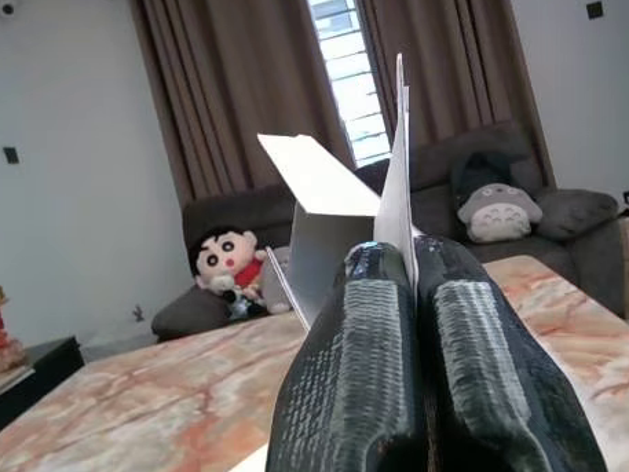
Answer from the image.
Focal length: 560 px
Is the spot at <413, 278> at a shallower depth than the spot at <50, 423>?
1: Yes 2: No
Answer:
1: Yes
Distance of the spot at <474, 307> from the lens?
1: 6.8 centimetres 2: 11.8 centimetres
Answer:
1: 6.8 centimetres
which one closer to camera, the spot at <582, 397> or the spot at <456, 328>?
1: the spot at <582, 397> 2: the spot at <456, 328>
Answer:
2: the spot at <456, 328>
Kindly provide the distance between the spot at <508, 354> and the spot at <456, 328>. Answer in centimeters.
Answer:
0.7 centimetres
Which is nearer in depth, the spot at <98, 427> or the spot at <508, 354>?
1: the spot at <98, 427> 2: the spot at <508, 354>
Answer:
2: the spot at <508, 354>
